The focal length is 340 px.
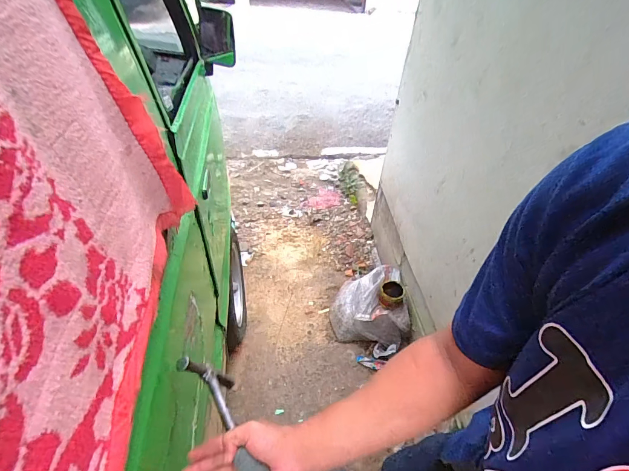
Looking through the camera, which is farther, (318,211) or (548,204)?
(318,211)

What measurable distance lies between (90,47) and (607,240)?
0.53m

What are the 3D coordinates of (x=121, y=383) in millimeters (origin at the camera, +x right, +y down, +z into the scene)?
(-187, 145, 336)

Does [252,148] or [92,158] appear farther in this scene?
[252,148]

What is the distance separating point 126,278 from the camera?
0.39 meters

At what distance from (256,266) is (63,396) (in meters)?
1.64

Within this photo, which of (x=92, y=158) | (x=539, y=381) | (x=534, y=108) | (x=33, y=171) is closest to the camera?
(x=539, y=381)

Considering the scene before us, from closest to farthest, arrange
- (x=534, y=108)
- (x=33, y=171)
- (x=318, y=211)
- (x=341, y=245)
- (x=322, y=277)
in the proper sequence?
(x=33, y=171)
(x=534, y=108)
(x=322, y=277)
(x=341, y=245)
(x=318, y=211)

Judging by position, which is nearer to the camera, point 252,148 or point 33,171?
point 33,171

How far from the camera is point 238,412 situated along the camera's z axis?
1220 mm

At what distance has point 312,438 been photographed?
1.277 ft

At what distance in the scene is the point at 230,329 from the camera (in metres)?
1.40

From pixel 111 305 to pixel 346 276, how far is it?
1.54 meters

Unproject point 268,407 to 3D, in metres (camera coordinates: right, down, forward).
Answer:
(-0.173, 0.652, 1.266)

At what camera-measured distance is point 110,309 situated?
34.6 centimetres

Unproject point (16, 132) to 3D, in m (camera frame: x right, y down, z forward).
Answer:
(-0.221, -0.075, 0.274)

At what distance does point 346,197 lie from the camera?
2391 mm

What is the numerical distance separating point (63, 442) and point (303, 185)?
2.40 metres

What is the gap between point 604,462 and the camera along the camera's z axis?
0.19 metres

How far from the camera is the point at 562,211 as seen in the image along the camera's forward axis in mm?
228

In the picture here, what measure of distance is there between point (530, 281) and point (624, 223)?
0.08m

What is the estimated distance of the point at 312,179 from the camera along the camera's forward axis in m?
2.66

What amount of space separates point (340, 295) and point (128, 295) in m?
1.35
